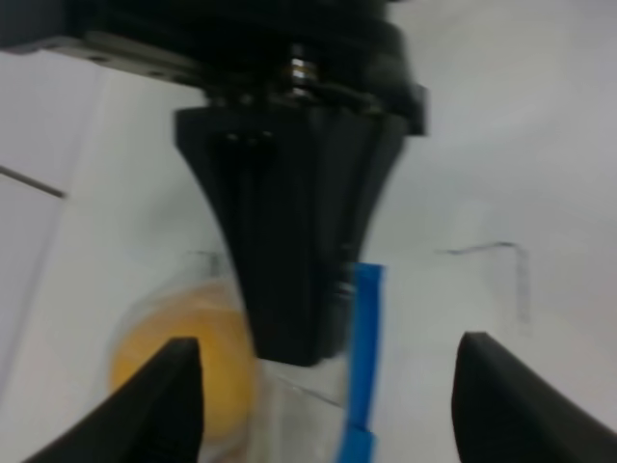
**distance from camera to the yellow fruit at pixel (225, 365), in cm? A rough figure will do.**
Roughly 26 centimetres.

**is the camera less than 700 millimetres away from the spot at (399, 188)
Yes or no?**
Yes.

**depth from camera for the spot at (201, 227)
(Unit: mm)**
Roughly 414 millimetres.

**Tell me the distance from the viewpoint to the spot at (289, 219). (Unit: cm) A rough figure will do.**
Roughly 17 centimetres.

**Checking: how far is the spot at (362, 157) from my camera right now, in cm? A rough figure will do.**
Roughly 18 centimetres.

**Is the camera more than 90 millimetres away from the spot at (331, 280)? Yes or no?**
Yes.

